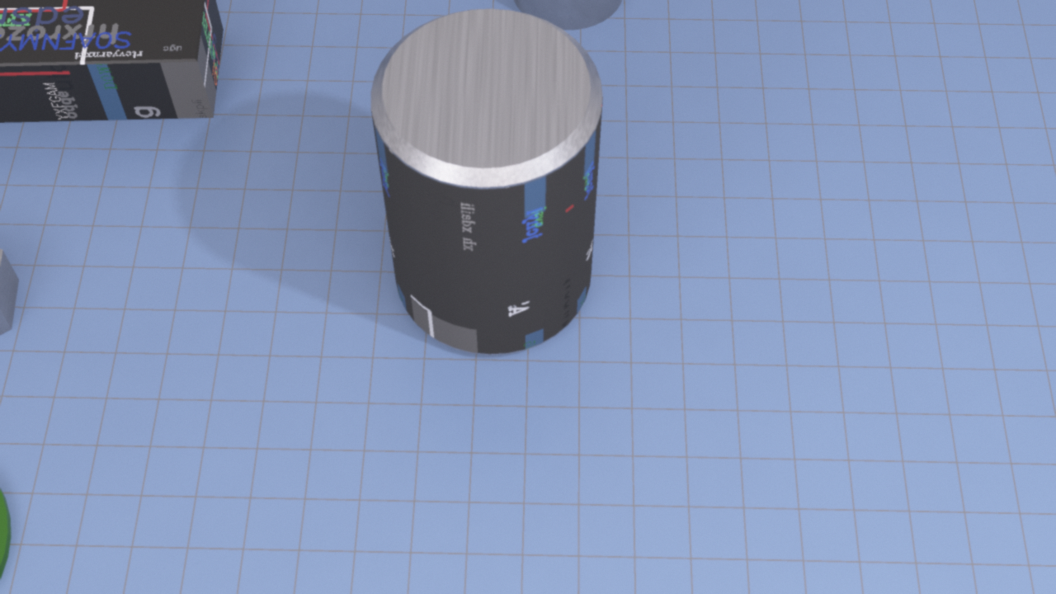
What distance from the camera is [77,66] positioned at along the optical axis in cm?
56.1

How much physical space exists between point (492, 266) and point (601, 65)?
0.162 meters

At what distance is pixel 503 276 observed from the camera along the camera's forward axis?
0.482 meters

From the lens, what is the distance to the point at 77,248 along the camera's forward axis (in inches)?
21.88

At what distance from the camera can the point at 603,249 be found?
555 mm

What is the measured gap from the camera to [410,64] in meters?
0.461

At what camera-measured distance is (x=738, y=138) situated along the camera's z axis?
585 mm

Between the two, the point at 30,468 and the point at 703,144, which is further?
the point at 703,144

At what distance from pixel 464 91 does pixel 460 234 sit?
0.149 feet

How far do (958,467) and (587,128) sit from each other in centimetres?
18.2

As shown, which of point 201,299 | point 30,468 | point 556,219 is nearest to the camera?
point 556,219

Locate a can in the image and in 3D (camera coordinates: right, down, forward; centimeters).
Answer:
[489, 176], at (-1.2, -3.7, 43.9)

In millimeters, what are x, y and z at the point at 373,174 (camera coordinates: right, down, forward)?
(-62, -49, 575)

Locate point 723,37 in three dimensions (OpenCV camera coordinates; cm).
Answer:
(8.3, -11.1, 61.4)

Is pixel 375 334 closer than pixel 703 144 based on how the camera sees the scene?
Yes

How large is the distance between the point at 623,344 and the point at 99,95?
23.3cm

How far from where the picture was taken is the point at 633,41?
2.011ft

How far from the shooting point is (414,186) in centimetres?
45.1
